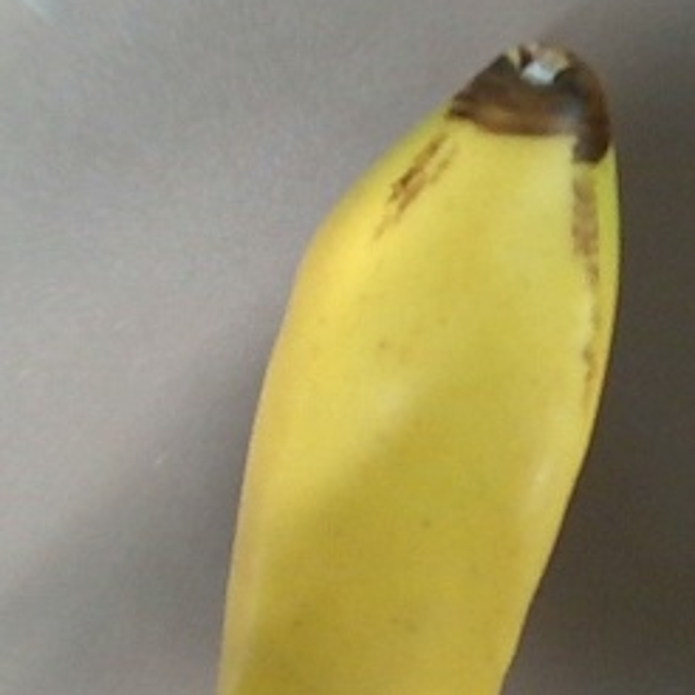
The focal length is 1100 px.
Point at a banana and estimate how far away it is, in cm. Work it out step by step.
Pixel: (428, 402)
Opposite edges: (239, 517), (532, 589)
Size in the image = sqrt((532 - 239)^2 + (589 - 517)^2) = 302 px
True size ≈ 3.4 cm
Depth = focal length * true size / size in the image = 1100 * 3.4 / 302 = 12.4 cm
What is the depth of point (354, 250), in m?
0.114
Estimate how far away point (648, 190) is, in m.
0.162
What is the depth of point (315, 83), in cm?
15.8
